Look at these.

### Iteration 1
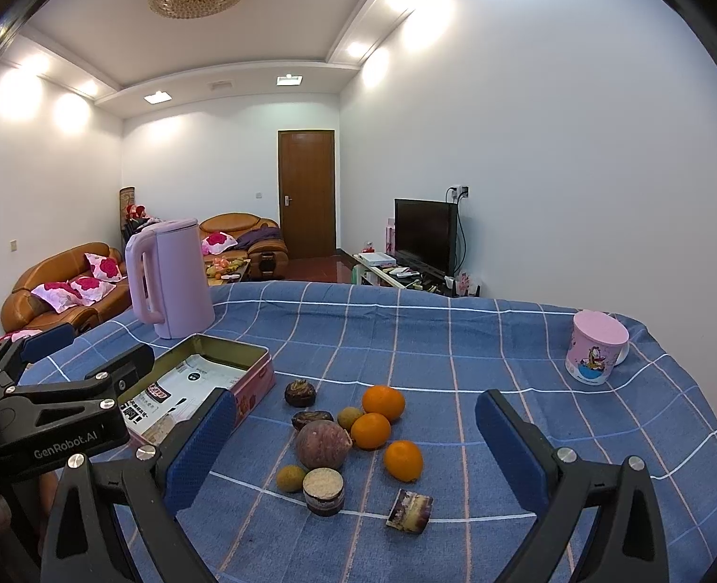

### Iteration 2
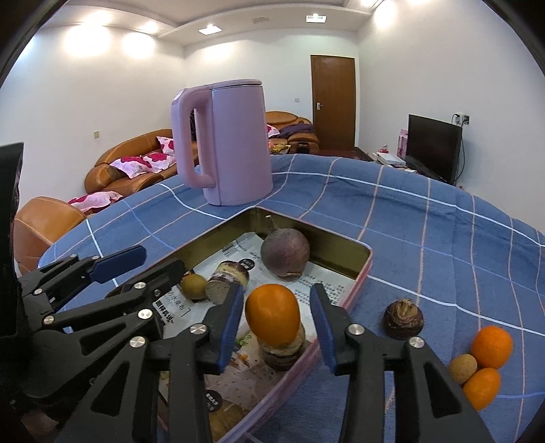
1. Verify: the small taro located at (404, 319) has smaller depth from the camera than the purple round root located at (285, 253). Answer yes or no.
yes
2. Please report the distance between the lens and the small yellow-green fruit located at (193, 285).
~6.9 in
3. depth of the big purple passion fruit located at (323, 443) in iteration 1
~8.7 in
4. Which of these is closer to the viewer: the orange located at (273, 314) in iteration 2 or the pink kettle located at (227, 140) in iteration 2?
the orange
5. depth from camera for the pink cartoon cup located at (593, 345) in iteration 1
~12.0 in
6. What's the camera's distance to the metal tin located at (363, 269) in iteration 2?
~5.8 in
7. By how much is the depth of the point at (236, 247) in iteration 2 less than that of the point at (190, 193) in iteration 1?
134.6 in
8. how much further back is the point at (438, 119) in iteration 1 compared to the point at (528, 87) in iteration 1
~30.8 in
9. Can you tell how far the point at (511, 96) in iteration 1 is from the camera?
~43.2 in
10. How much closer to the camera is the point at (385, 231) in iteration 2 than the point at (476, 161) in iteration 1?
48.2 in
